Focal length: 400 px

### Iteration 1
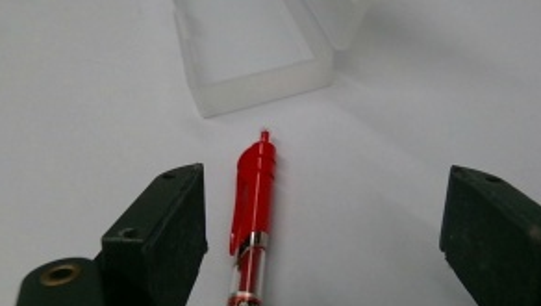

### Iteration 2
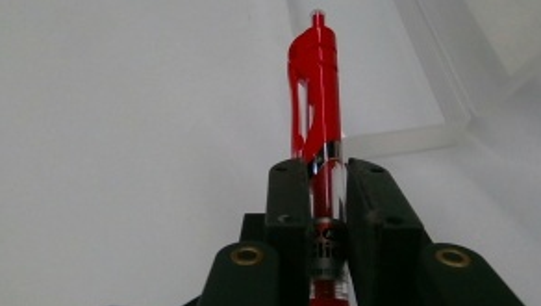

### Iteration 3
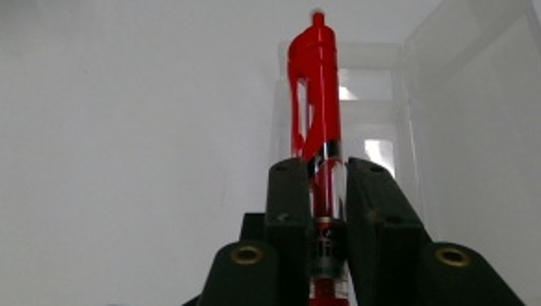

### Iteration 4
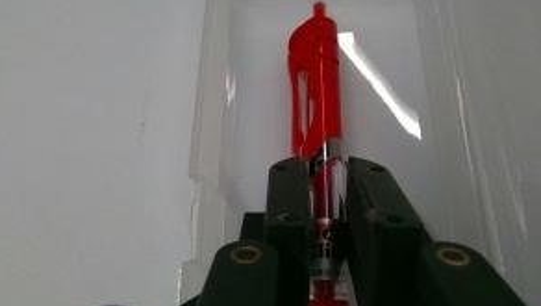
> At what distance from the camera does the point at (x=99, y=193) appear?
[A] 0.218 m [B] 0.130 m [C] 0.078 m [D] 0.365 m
B
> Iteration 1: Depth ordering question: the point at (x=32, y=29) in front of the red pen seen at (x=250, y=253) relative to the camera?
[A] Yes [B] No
B
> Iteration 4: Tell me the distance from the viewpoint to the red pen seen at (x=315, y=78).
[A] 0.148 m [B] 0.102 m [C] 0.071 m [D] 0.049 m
B
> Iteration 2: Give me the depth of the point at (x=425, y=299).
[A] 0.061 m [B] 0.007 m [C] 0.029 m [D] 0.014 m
A
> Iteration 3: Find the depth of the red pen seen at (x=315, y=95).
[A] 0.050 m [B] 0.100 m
B
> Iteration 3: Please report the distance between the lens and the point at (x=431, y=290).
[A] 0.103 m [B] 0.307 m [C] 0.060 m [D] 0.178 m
C
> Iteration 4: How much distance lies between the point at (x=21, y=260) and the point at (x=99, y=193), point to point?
0.030 m
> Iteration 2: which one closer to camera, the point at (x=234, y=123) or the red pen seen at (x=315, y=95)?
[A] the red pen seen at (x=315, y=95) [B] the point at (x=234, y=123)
A
